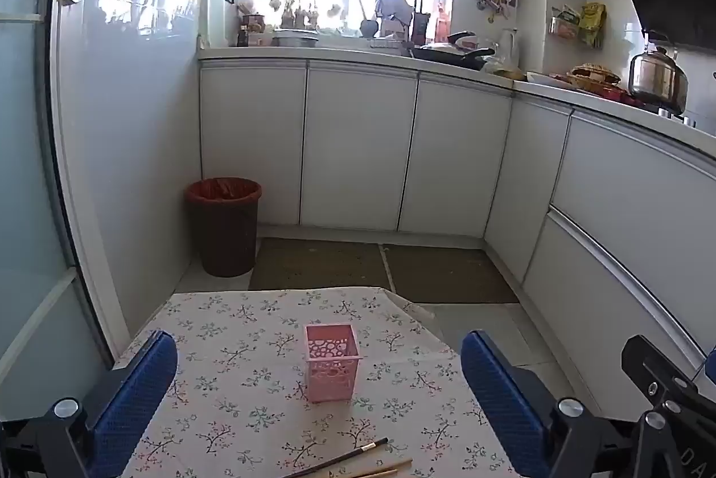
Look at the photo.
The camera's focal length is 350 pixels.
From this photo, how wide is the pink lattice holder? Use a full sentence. The width across the pink lattice holder works out to 6.9cm.
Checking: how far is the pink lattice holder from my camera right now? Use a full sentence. The distance from the camera to the pink lattice holder is 47.0cm.
